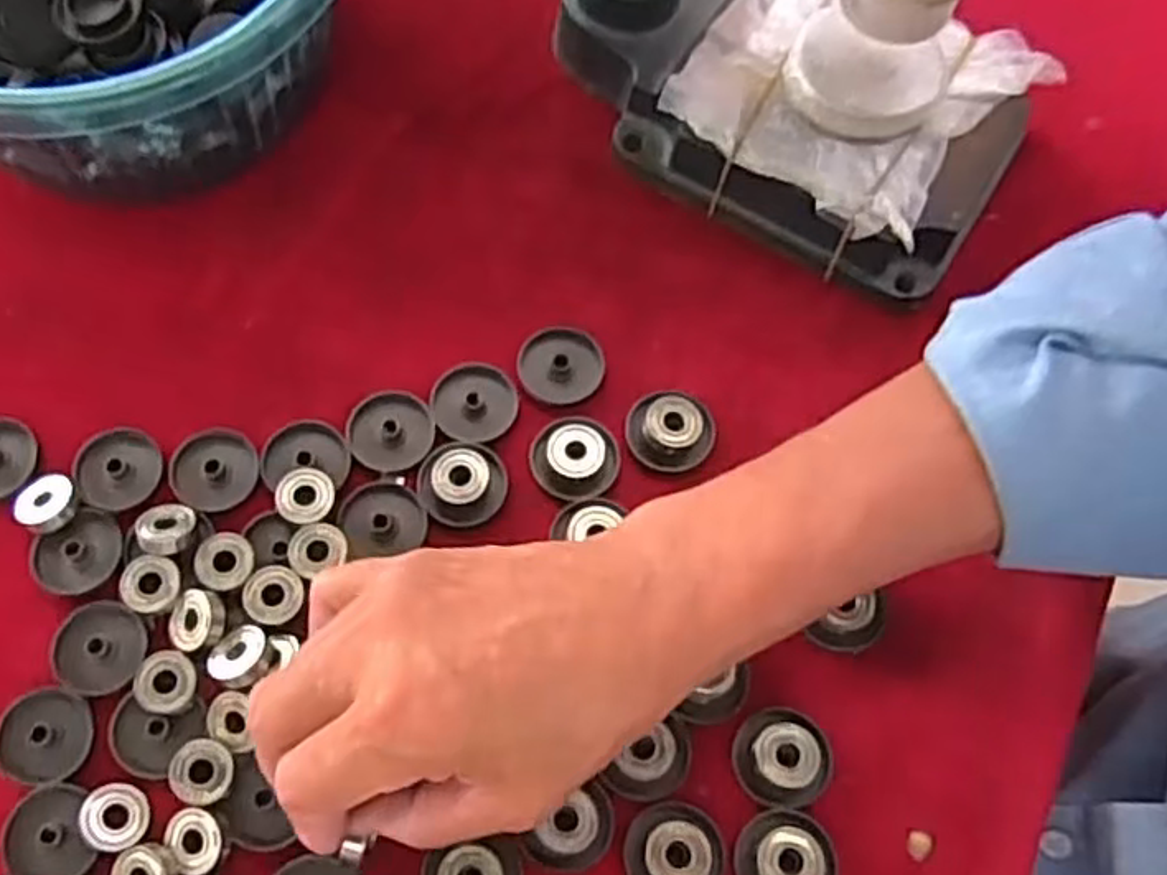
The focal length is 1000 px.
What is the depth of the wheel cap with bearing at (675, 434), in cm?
38.1
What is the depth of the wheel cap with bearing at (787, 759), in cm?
34.1
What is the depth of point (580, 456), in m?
0.371
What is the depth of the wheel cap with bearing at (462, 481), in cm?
37.3
